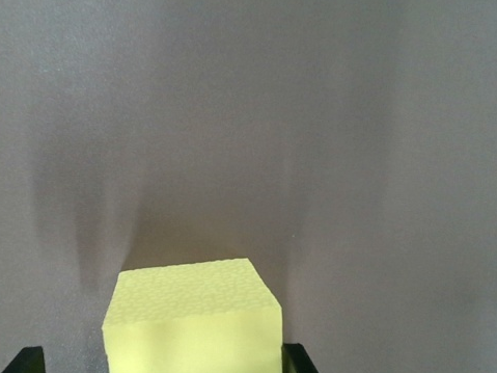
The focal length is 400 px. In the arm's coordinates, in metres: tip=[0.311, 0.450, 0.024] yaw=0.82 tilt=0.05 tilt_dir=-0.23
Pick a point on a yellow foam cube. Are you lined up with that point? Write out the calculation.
Yellow foam cube: at (193, 330)
Spot straight below the gripper: (163, 351)
Error right in the image ≈ 0.011 m
Error up in the image ≈ 0.024 m
Image right, in the arm's axes = (cos(yaw), sin(yaw)) = (cos(0.82), sin(0.82)) = (0.682, 0.731)
Image up, in the arm's axes = (-sin(yaw), cos(yaw)) = (-0.731, 0.682)
Move = error right × image right + error up × image up = 0.011 × (0.682, 0.731) + 0.024 × (-0.731, 0.682) = (-0.010, 0.024) m
Target = tip + move = (0.311, 0.450) + (-0.010, 0.024) = (0.301, 0.474) m
Distance to move = √((-0.010)² + 0.024²) = 0.026 m
Lined up (within 0.02 m)? 0.026 ≥ 0.02, so no
